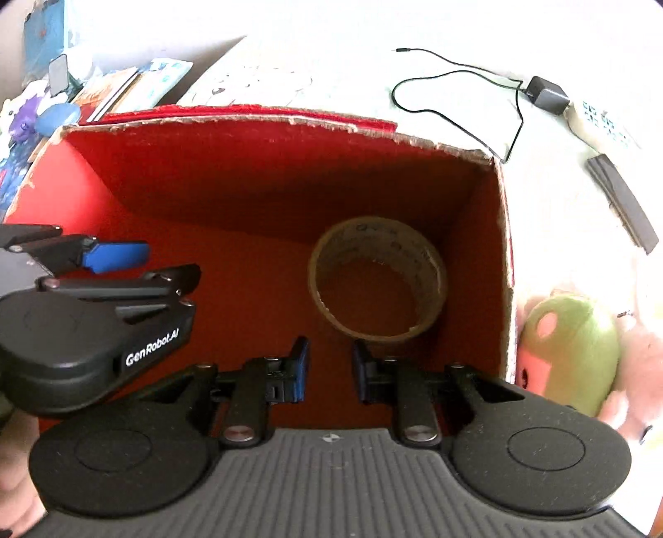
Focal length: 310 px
**Checking: how far is the tape roll from my camera right now?**
23.8 cm

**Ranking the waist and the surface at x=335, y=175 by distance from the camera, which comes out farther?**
The camera can't see the waist from here.

**Give a pixel on a red cardboard box, and its distance along the optical axis in cm.**
x=265, y=174, 17.7 cm

**Compared to the green plush toy at x=569, y=351, how much farther from the lens is the surface at x=142, y=234?**
12.7 cm

